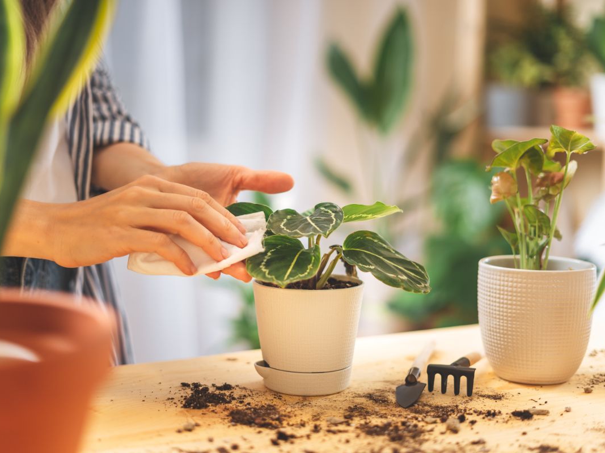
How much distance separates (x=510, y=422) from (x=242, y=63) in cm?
212

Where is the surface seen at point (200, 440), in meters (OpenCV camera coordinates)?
(-0.10, 0.22, 0.65)

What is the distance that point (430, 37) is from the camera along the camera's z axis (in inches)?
122

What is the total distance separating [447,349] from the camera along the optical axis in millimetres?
981

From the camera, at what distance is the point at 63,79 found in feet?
1.17

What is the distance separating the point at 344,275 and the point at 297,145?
1969 mm

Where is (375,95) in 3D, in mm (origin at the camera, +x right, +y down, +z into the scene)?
(296, -535, 2653)

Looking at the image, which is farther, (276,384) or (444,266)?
(444,266)

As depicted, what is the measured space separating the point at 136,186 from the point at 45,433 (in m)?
0.46

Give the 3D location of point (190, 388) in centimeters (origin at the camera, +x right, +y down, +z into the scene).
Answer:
(-14, 20, 81)

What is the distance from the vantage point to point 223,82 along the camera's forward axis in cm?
256

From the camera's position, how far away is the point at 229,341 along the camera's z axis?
246 cm

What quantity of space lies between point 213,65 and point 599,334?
189 centimetres

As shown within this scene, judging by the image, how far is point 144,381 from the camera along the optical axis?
2.74 feet

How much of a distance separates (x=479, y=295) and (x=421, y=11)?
2.47 meters

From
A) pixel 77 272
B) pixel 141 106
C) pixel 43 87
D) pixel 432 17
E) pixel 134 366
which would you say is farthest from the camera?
pixel 432 17

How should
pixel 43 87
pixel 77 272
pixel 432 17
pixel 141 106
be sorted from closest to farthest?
pixel 43 87 → pixel 77 272 → pixel 141 106 → pixel 432 17

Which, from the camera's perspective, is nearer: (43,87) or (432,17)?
(43,87)

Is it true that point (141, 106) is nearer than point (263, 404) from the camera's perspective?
No

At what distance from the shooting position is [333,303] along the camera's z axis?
2.53 ft

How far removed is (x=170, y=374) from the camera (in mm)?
869

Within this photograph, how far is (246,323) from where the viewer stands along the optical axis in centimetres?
242

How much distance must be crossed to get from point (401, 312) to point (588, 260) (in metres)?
0.89
